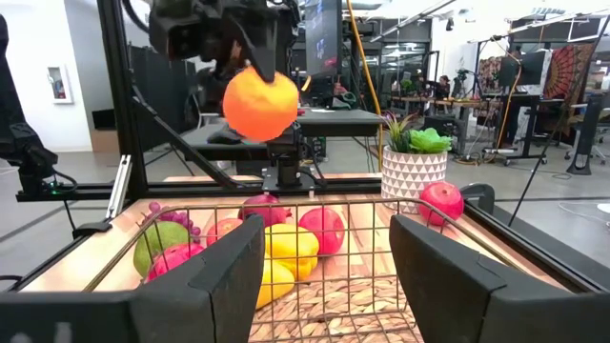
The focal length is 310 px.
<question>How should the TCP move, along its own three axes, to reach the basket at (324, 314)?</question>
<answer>Right by 0.012 meters, down by 0.213 meters, forward by 0.170 meters</answer>
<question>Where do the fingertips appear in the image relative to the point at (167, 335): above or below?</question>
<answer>Above</answer>
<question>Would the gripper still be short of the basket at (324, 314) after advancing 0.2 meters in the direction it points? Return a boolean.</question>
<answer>False</answer>
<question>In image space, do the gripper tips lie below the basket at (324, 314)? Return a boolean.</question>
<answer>False</answer>
